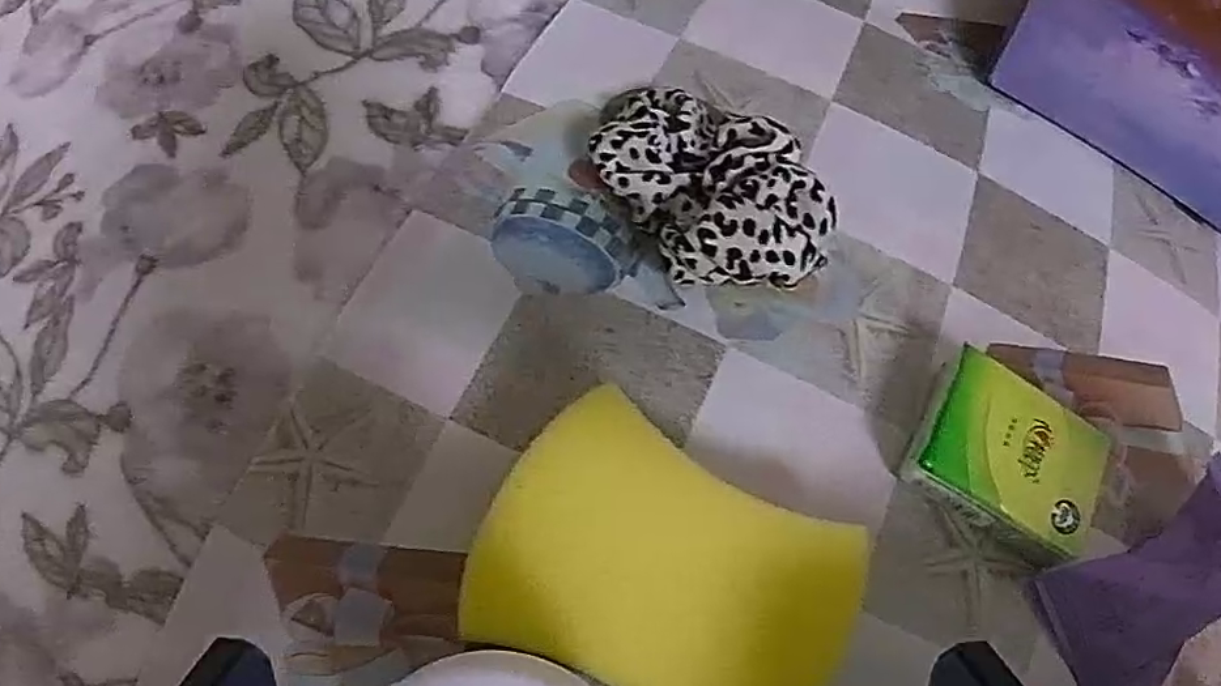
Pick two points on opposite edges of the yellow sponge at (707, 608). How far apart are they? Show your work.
Actual size ~ 10.0 cm
Opposite edges: (496, 491), (832, 678)
Size in the image = sqrt((832 - 496)**2 + (678 - 491)**2) = 385 px
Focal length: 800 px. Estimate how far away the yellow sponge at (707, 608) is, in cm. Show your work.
Distance from the camera = focal length * actual size / size in the image = 800 * 10.0 / 385 = 20.8 cm
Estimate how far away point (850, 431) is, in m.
0.248
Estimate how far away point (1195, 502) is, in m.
0.226
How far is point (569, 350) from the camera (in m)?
0.252
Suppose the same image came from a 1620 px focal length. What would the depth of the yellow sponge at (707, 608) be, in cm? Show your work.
Distance from the camera = focal length * actual size / size in the image = 1620 * 10.0 / 385 = 42.1 cm
